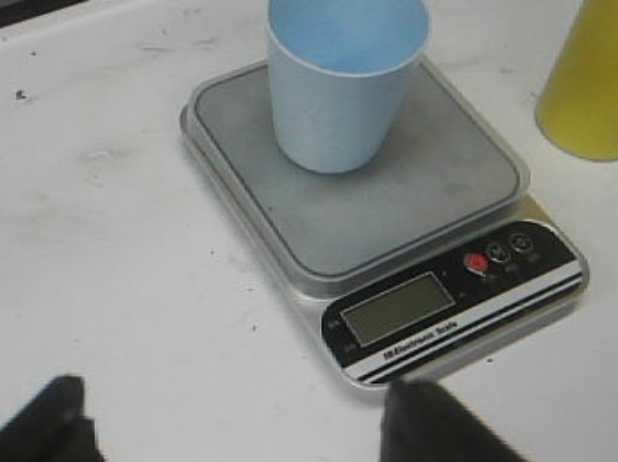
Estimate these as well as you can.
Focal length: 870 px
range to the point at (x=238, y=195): 44.5 cm
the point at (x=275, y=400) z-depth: 41.3 cm
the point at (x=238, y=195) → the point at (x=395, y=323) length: 10.2 cm
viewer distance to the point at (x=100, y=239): 45.7 cm
